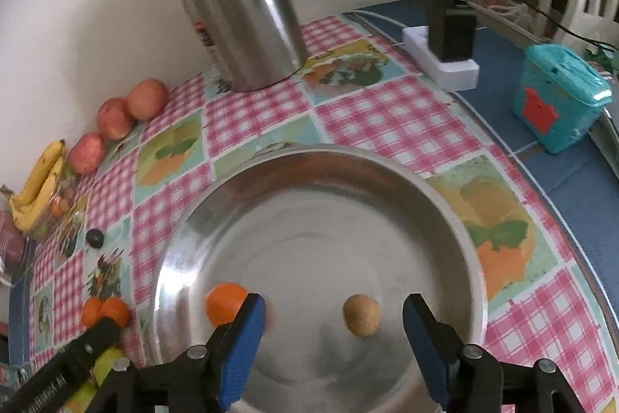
If the centre marker had to be moved to sit on the round metal plate at pixel (422, 208), should the marker go right or left?
right
Poking the round metal plate at pixel (422, 208) so it moves away from the image's vertical centre line: left or right side?
left
